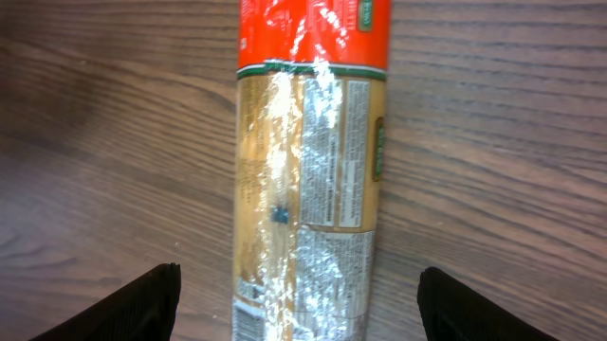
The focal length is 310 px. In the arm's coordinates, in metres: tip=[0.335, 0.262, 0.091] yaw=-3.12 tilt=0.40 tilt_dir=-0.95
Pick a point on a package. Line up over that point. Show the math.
Package: pixel (313, 53)
Going straight down, the gripper lands at: (330, 224)
Gap right in the picture ≈ -0.009 m
Gap up in the picture ≈ 0.086 m
Picture right, in the arm's axes = (cos(yaw), sin(yaw)) = (cos(-3.12), sin(-3.12)) = (-1.000, -0.022)
Picture up, in the arm's axes = (-sin(yaw), cos(yaw)) = (0.022, -1.000)
Move = gap right × picture right + gap up × picture up = -0.009 × (-1.000, -0.022) + 0.086 × (0.022, -1.000) = (0.011, -0.086) m
Goal = tip + move = (0.335, 0.262) + (0.011, -0.086) = (0.346, 0.176) m
Length of the move = √(0.011² + (-0.086)²) = 0.087 m
Lined up already (within 0.02 m)? 0.087 ≥ 0.02, so no
